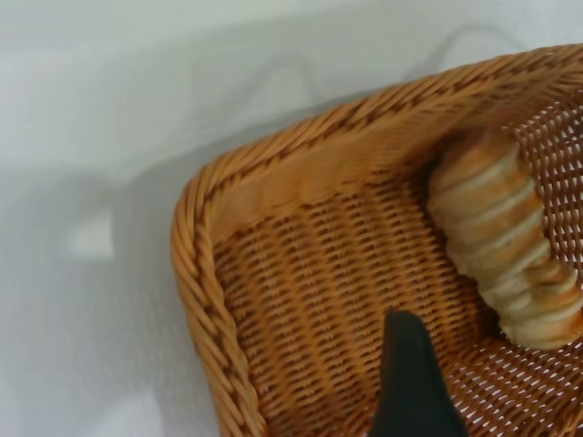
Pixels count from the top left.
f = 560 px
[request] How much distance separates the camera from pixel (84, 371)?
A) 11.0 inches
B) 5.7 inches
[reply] A) 11.0 inches
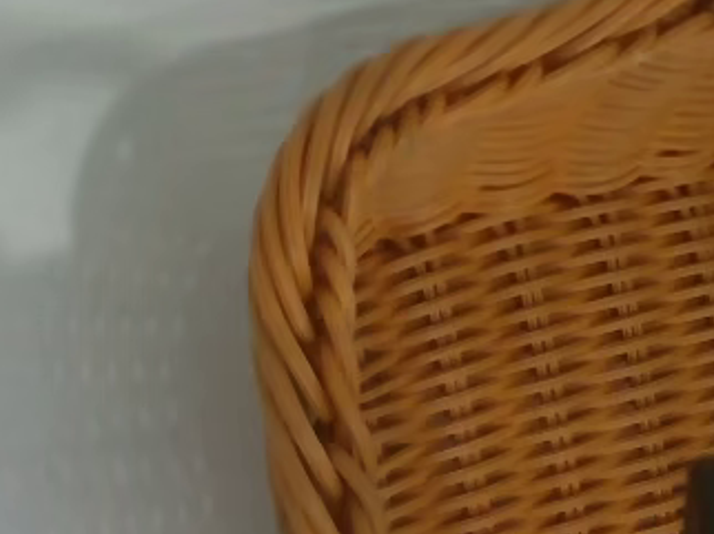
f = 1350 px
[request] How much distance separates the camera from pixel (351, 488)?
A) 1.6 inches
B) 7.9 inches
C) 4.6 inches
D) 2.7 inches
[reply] B) 7.9 inches
